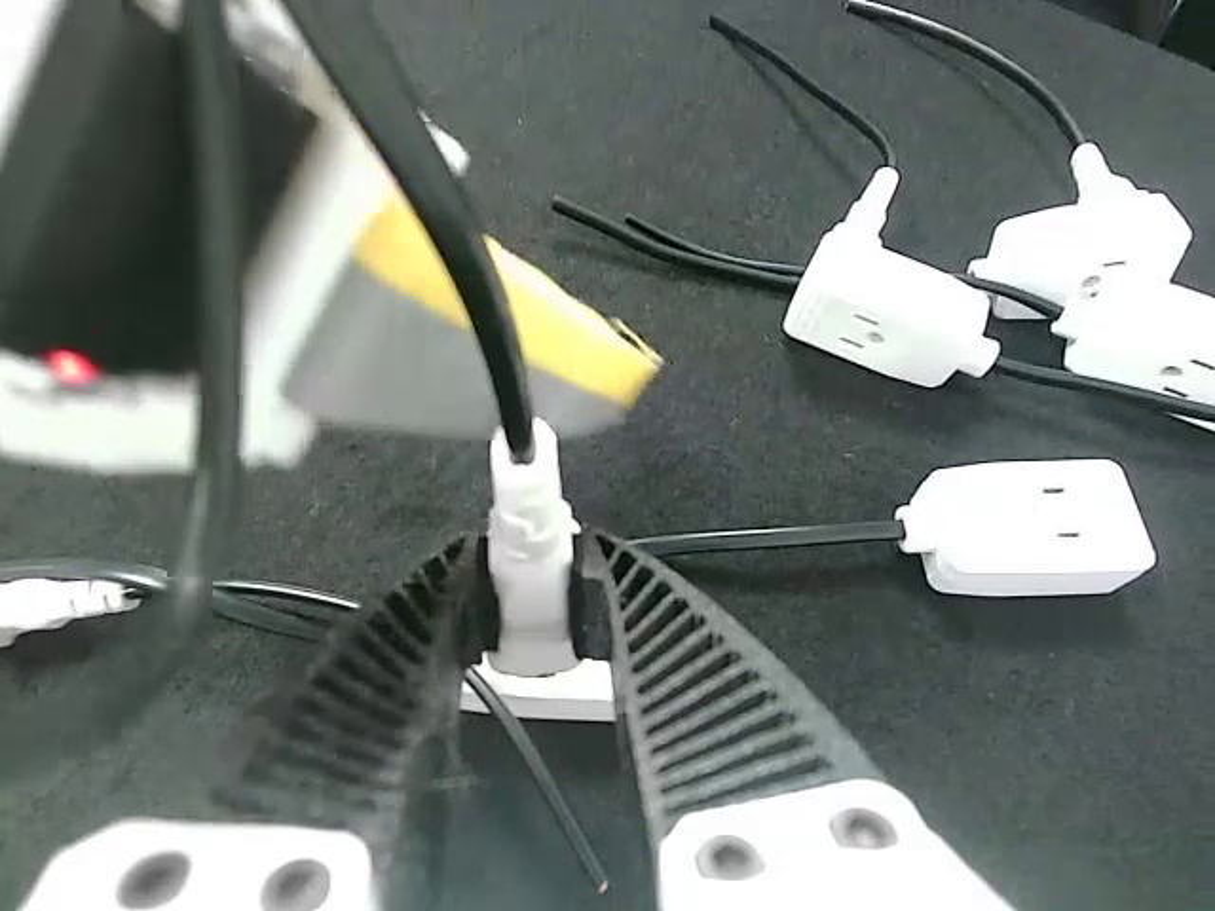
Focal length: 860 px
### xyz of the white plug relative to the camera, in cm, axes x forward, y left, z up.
(12.2, 0.9, -2.2)

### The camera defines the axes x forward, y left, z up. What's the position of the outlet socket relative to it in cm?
(20.4, -10.3, -2.0)

